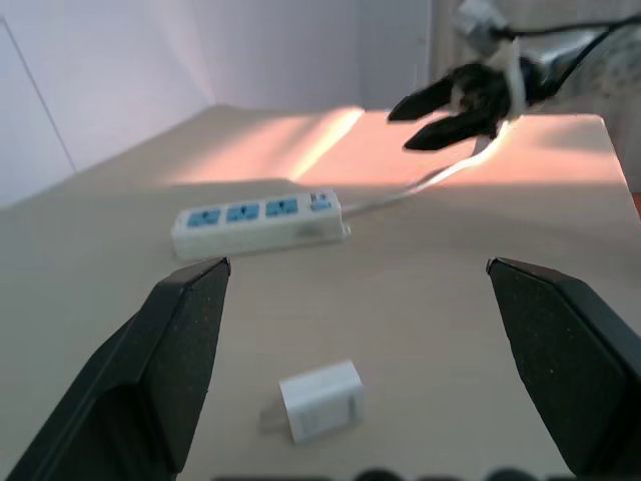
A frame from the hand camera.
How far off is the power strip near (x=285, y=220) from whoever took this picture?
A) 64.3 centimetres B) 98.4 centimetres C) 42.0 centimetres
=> C
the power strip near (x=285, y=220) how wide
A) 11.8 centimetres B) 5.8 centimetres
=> B
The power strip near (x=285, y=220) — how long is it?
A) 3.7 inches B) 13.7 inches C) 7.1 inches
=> C
